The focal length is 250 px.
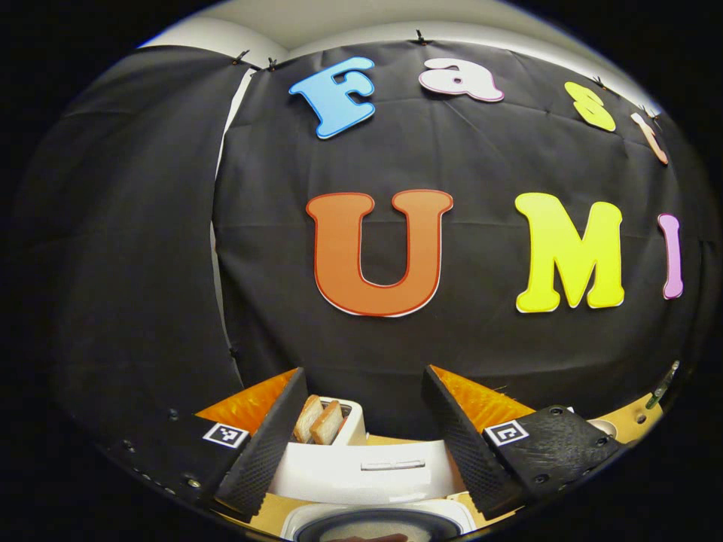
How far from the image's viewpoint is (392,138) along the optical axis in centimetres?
48.0

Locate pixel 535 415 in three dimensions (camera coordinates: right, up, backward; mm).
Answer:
(71, -68, -61)

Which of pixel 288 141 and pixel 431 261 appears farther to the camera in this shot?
pixel 288 141

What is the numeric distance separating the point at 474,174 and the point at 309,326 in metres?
0.530

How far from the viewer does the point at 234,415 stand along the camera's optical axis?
8.1 centimetres

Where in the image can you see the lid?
(372, 470)

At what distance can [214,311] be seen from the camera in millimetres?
522

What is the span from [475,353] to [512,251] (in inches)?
10.21

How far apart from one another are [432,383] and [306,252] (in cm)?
44.2

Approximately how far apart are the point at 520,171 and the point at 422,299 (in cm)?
41.2

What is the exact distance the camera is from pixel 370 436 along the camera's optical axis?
48.2 centimetres

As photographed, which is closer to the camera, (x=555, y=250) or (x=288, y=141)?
(x=555, y=250)

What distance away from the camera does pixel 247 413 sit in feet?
0.281

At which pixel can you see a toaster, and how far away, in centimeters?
(351, 426), 32.8 centimeters

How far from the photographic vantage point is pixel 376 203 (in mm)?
491

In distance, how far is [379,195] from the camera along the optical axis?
0.490 metres

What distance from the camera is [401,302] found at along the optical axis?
478 millimetres

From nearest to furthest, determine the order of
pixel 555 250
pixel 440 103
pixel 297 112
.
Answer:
pixel 555 250 < pixel 440 103 < pixel 297 112

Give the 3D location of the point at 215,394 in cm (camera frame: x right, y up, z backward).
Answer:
(-40.3, -37.7, -48.2)
